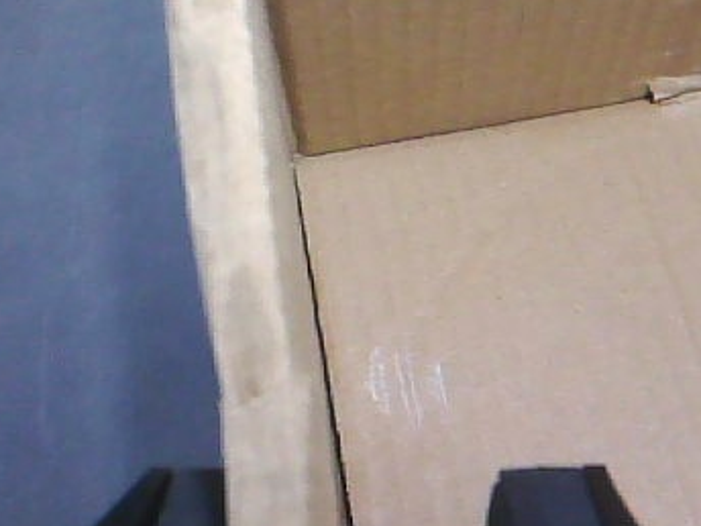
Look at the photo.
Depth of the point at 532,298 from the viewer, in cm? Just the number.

30

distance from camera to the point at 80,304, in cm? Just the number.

50

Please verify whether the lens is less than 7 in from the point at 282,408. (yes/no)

yes

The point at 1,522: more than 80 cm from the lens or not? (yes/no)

no

